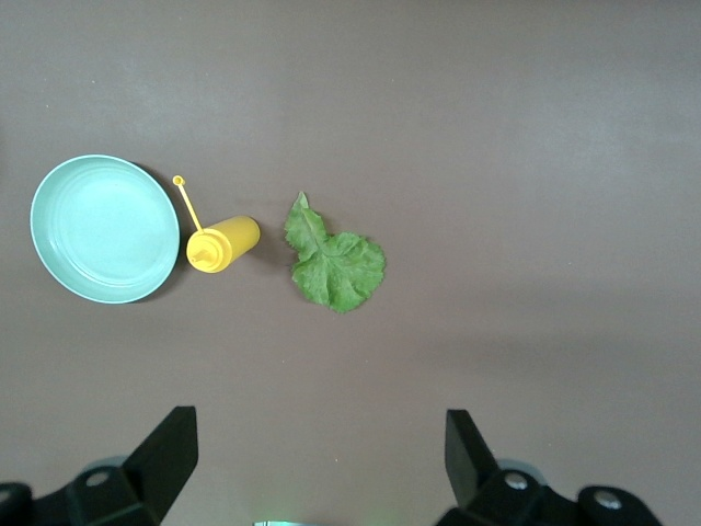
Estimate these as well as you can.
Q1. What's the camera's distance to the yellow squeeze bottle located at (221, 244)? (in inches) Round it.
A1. 17 inches from the camera.

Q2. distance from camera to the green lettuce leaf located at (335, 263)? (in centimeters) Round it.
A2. 57 centimeters or so.

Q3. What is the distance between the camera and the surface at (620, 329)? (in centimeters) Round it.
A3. Depth: 59 centimeters.

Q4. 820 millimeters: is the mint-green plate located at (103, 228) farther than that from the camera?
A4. nope

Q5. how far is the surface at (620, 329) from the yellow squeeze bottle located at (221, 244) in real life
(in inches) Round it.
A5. They're about 22 inches apart.

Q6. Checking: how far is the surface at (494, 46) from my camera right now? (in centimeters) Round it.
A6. Somewhere near 52 centimeters.

